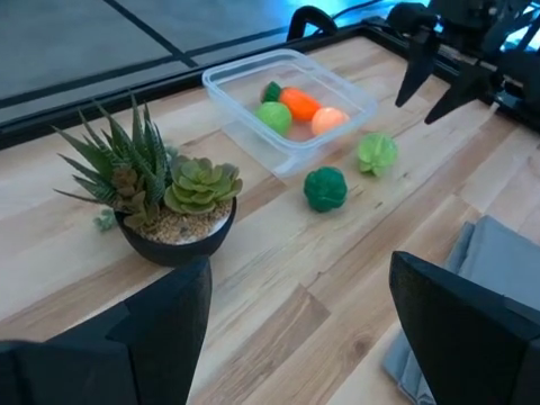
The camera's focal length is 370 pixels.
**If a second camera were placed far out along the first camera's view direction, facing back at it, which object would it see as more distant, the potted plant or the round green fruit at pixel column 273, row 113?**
the potted plant

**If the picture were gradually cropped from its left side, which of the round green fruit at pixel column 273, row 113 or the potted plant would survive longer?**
the round green fruit

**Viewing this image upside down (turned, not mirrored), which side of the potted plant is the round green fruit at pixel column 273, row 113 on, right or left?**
left

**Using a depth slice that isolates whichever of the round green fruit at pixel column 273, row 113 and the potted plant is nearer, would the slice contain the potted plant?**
yes

